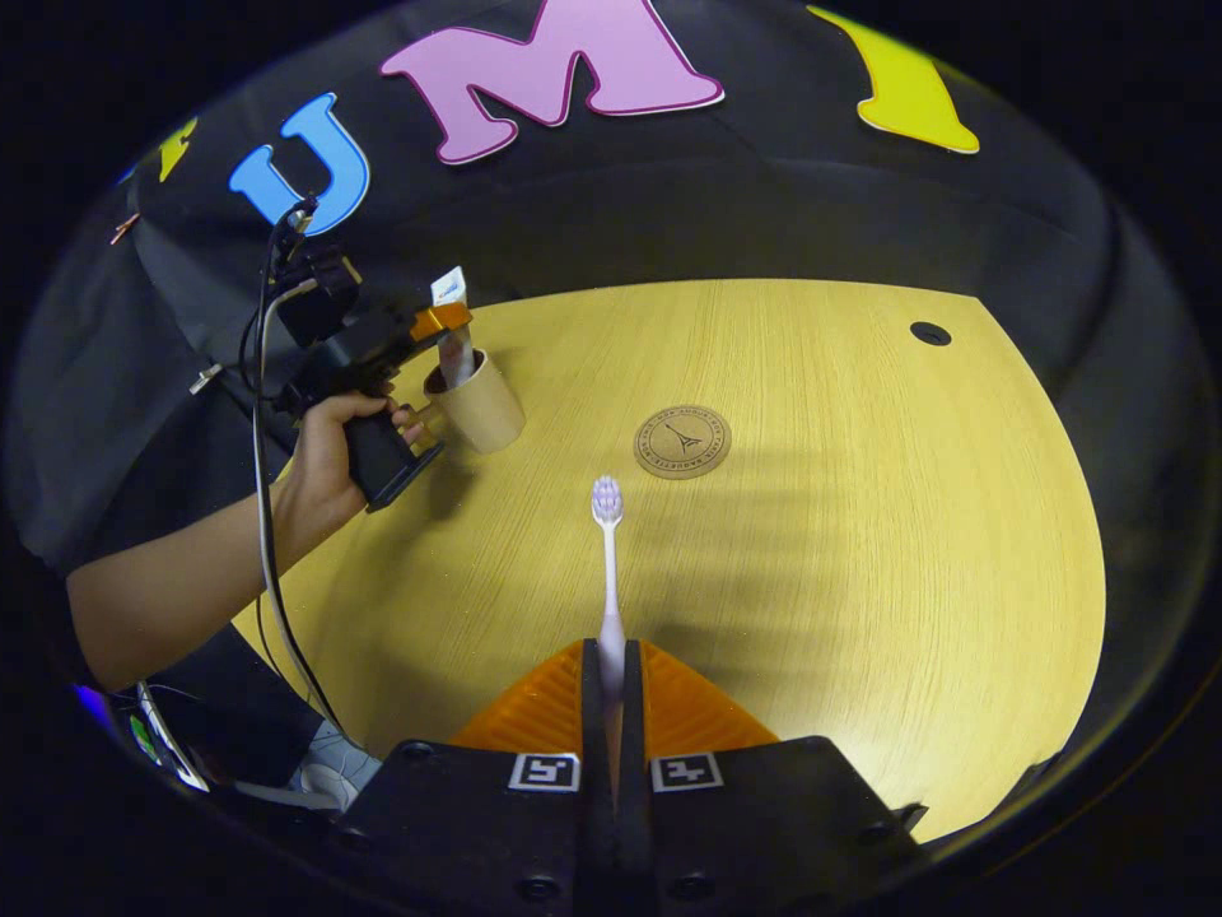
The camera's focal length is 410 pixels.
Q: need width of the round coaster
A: 0.093 m.
